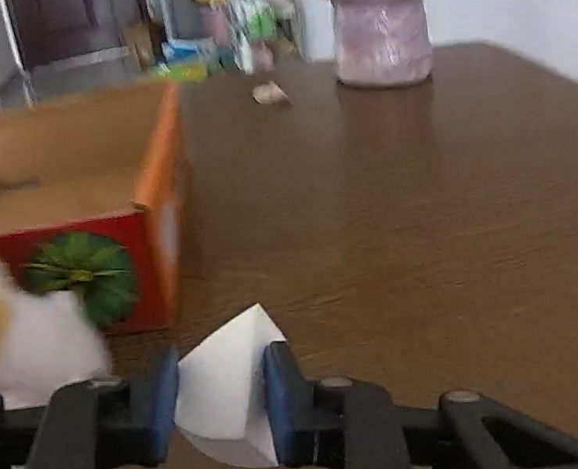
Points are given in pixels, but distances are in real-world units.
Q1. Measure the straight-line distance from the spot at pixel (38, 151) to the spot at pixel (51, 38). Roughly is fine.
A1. approx. 4626 millimetres

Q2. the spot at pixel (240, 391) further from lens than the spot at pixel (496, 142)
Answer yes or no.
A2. no

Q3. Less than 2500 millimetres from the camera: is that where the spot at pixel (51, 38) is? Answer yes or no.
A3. no

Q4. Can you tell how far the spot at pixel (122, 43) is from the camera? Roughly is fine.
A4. approx. 4564 millimetres

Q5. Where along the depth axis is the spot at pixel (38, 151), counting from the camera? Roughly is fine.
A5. approx. 459 millimetres

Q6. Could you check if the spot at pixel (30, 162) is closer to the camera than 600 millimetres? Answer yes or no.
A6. yes

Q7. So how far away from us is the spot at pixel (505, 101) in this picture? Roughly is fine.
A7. approx. 516 millimetres

